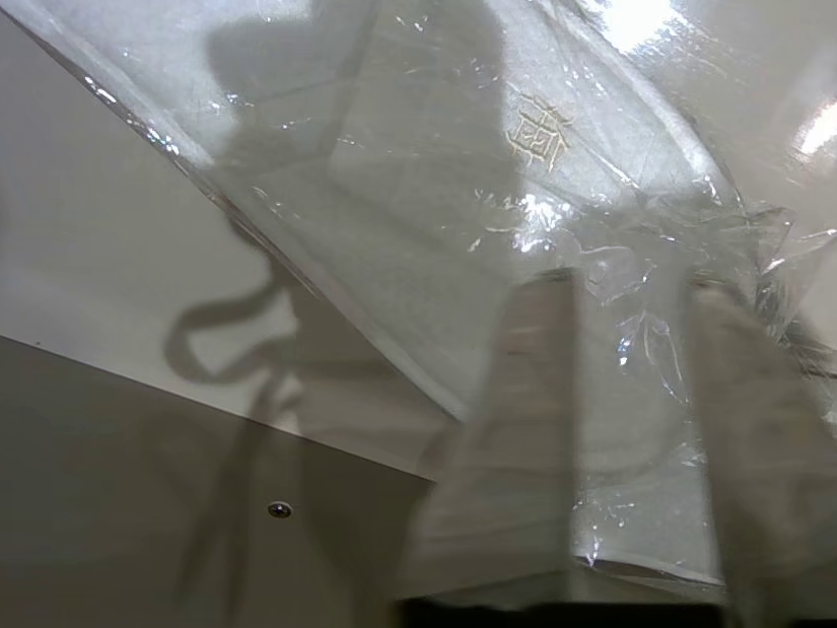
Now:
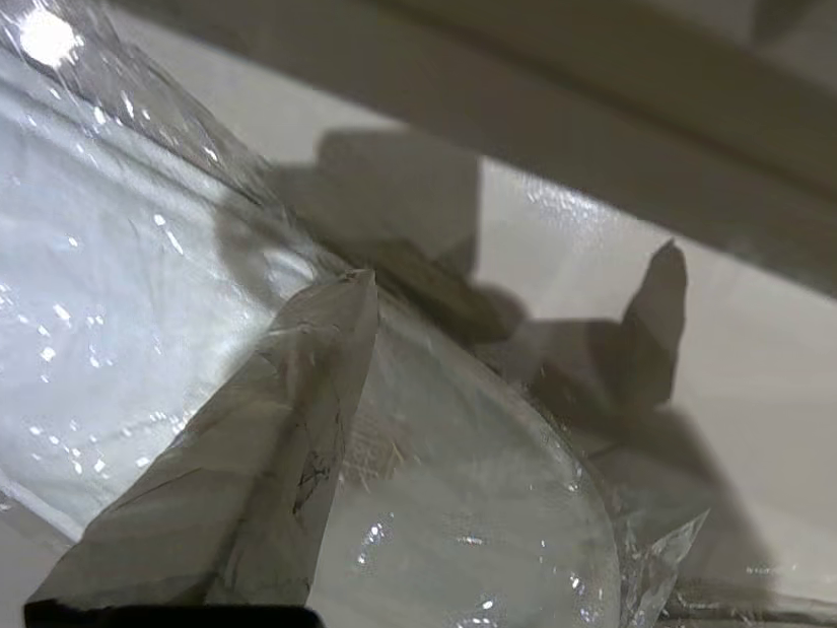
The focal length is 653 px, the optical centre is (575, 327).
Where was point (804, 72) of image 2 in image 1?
out of view
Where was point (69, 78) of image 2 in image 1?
out of view
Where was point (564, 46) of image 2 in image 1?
out of view
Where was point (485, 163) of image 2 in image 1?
out of view
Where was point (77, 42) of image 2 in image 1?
out of view
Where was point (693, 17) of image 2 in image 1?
out of view
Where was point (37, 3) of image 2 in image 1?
out of view
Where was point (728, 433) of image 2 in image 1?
out of view
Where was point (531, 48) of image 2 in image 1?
out of view
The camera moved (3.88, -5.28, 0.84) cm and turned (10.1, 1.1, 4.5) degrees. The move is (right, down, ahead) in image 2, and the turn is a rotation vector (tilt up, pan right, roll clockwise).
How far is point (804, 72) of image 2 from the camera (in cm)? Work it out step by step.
Match in image 1: out of view, so can't triangulate
Depth by eye ≈ 19.7 cm
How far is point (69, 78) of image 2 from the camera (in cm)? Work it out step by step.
Match in image 1: out of view, so can't triangulate
Depth by eye ≈ 15.9 cm
